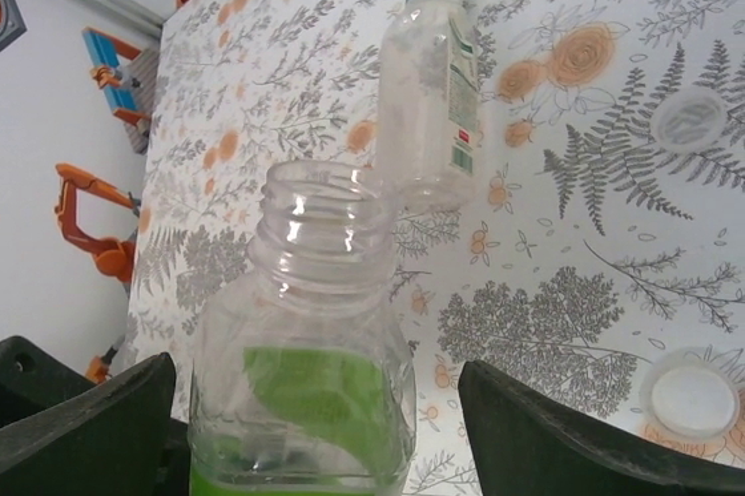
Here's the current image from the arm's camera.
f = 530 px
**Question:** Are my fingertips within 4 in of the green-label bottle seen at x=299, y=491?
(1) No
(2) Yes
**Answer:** (2)

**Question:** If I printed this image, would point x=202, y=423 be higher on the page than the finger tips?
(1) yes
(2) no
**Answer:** (2)

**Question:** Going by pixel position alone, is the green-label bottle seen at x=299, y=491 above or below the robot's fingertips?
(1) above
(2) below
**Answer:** (2)

